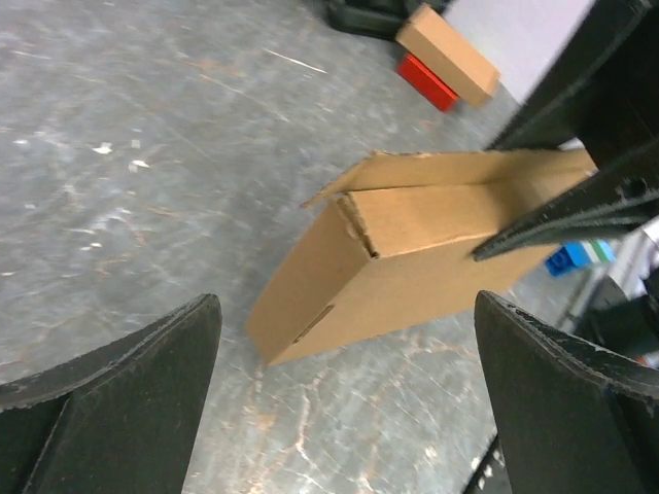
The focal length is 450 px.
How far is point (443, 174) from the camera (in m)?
0.19
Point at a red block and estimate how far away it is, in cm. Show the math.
Location: (413, 69)
Edges: (403, 61), (453, 106)
Span in pixels = sqrt((453 - 403)^2 + (106 - 61)^2) = 67 px
Physical span ≈ 8.2 cm
Distance from the camera = focal length * physical span / span in pixels = 450 * 8.2 / 67 = 55.1 cm
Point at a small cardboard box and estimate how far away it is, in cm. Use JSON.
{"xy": [379, 272], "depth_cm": 18.4}
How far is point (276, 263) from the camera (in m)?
0.34
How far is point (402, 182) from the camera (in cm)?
18.6
